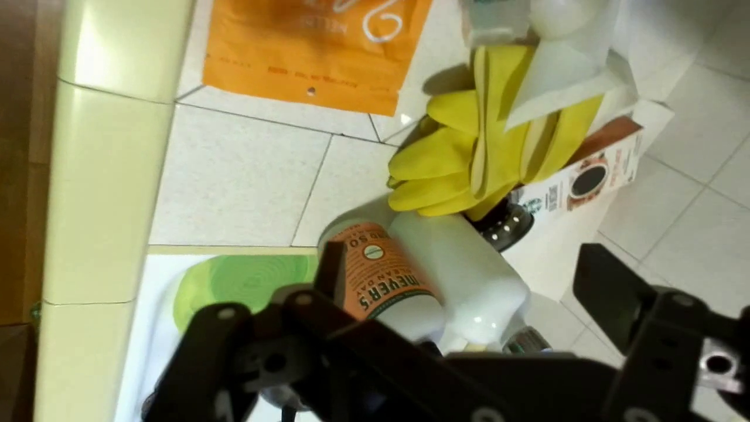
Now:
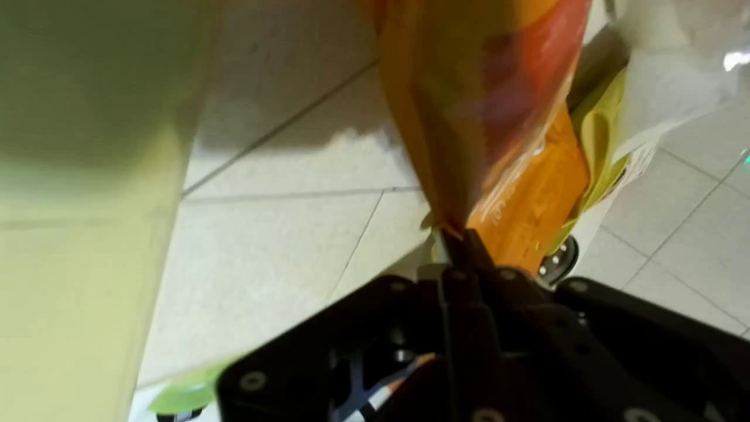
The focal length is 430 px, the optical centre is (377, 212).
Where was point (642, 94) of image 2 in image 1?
[540, 71]
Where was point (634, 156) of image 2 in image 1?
[609, 156]
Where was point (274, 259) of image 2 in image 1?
[246, 167]
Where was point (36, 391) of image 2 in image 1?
[87, 209]
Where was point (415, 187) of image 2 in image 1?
[362, 138]
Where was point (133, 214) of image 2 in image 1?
[145, 99]
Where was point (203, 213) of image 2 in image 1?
[191, 114]
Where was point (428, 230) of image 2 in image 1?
[386, 184]
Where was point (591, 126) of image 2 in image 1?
[499, 96]
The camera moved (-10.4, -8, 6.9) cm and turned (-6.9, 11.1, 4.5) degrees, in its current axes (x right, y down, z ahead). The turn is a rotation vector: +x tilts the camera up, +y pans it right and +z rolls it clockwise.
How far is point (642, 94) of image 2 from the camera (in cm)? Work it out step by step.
In image 1: (540, 71)
Lens distortion: small
Without the rotation = (540, 71) rotated by (6.9, -11.1, -4.5) degrees = (442, 11)
Parallax in x = 442 − 642 = -200 px
Pixels from centre = 442 − 377 = 65 px
Depth = (focal length × move right − pixels from centre × move ahead) / parallax = (430 × (-10.4) − 65 × 6.9) / (-200) = (-4472 − 448.5) / (-200) = -4920.5 / (-200) = 24.6 cm
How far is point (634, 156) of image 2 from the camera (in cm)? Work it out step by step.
In image 1: (609, 156)
Lens distortion: small
Without the rotation = (609, 156) rotated by (6.9, -11.1, -4.5) degrees = (508, 95)
Parallax in x = 508 − 634 = -126 px
Pixels from centre = 508 − 377 = 131 px
Depth = (focal length × move right − pixels from centre × move ahead) / parallax = (430 × (-10.4) − 131 × 6.9) / (-126) = (-4472 − 903.9) / (-126) = -5375.9 / (-126) = 42.7 cm
